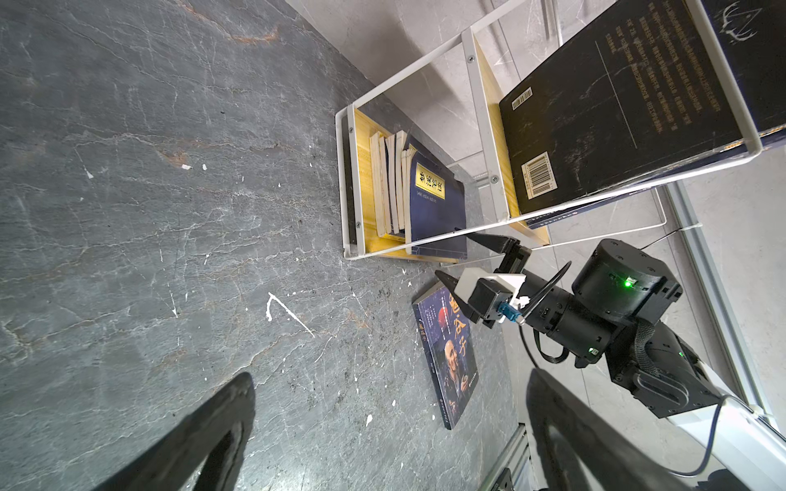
### Would a hand coming straight in from the left edge of the frame pass the top book at <618, 113>'s horizontal position before reaching the navy book at <443, 324>'s?
no

### If this photo were flipped vertically, top to bottom, would the top book at <618, 113> be on the left or right side of the navy book at <443, 324>?
right

